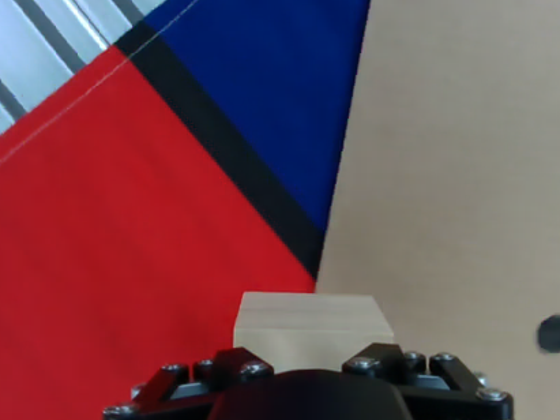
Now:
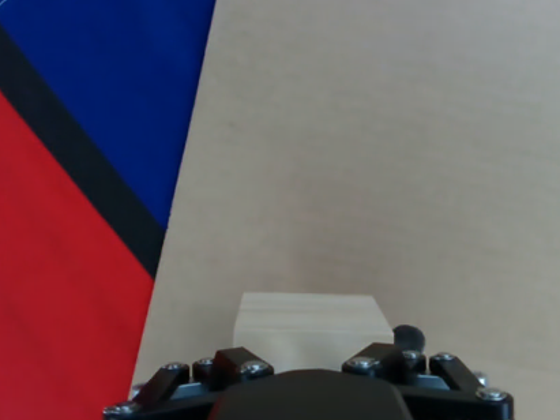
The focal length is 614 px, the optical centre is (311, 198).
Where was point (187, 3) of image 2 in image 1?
[338, 15]
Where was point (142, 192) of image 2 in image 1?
[301, 197]
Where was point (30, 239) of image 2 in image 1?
[201, 245]
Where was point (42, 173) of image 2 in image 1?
[210, 184]
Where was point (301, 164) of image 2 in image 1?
[451, 163]
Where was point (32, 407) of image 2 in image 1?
hidden
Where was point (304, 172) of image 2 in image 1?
[454, 171]
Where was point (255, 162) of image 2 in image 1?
[406, 164]
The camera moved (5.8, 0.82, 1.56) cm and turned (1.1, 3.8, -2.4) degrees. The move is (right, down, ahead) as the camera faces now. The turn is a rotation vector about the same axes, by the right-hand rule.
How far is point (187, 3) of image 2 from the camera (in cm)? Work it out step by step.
In image 1: (338, 15)
Lens distortion: small
With the camera's turn undone = (338, 15) rotated by (-1.1, -3.8, 2.4) degrees = (305, 28)
Disparity in x = 305 - 187 = 118 px
Pixels from centre = 305 - 311 = -6 px
Depth = (focal length × move right - pixels from centre × move ahead) / disparity = (614 × 5.8 - (-6) × 1.56) / 118 = (3561.2 - (-9.36)) / 118 = 3570.56 / 118 = 30.3 cm
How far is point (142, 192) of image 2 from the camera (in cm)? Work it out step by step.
In image 1: (301, 197)
Lens distortion: small
With the camera's turn undone = (301, 197) rotated by (-1.1, -3.8, 2.4) degrees = (260, 208)
Disparity in x = 260 - 142 = 118 px
Pixels from centre = 260 - 311 = -51 px
Depth = (focal length × move right - pixels from centre × move ahead) / disparity = (614 × 5.8 - (-51) × 1.56) / 118 = (3561.2 - (-79.56)) / 118 = 3640.76 / 118 = 30.9 cm
